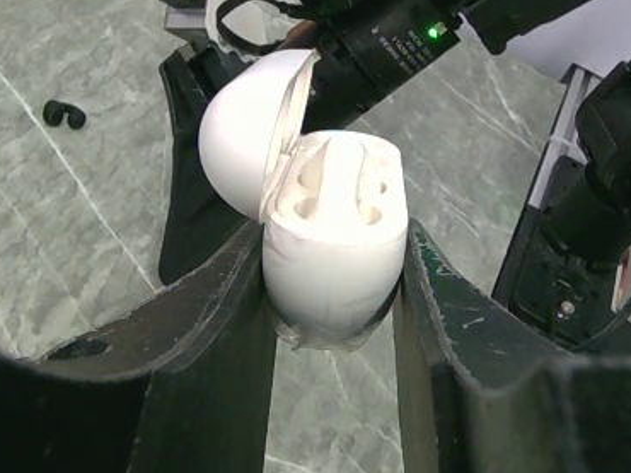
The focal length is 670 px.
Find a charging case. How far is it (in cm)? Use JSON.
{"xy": [326, 197], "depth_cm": 10.9}
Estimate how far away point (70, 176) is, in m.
0.415
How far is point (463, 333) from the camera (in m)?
0.083
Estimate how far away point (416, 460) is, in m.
0.074
